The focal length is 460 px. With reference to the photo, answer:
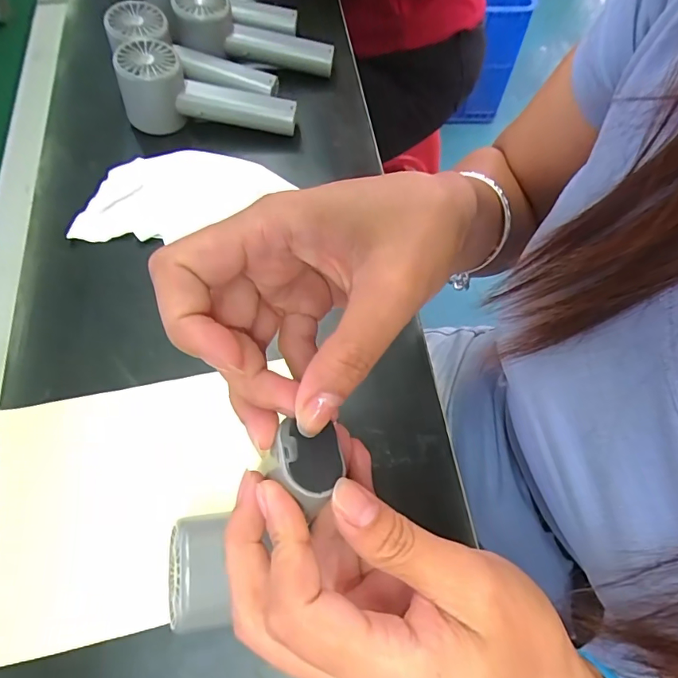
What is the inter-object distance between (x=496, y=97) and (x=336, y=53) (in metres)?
1.21

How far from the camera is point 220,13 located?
0.43 m

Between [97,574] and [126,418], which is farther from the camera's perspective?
[126,418]

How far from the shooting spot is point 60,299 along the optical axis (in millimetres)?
350

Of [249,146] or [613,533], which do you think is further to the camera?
[249,146]

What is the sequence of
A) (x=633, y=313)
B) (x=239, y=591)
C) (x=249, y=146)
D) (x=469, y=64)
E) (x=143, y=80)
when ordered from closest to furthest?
1. (x=239, y=591)
2. (x=633, y=313)
3. (x=143, y=80)
4. (x=249, y=146)
5. (x=469, y=64)

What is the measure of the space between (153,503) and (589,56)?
0.36m

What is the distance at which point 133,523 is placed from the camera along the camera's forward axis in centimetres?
29.6

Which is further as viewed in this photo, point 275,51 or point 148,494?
point 275,51

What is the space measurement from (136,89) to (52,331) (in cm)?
21.4

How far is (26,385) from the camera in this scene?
0.32 m

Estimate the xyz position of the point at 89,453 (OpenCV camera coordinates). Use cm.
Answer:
(-17.1, 7.8, 31.4)

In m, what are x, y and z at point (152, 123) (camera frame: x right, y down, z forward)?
(-0.171, -0.197, 0.419)

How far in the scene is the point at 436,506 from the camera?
12.29 inches

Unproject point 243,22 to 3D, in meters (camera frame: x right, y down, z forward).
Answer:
(-0.094, -0.310, 0.450)

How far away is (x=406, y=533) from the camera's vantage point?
0.16 metres

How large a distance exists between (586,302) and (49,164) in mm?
434

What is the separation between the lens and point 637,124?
18.8 centimetres

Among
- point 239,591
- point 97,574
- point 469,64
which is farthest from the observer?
point 469,64

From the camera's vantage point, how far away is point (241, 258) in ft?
0.48

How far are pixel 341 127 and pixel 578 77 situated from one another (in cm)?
25.9

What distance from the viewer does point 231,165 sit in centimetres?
41.0

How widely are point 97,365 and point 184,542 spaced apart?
16.0 cm
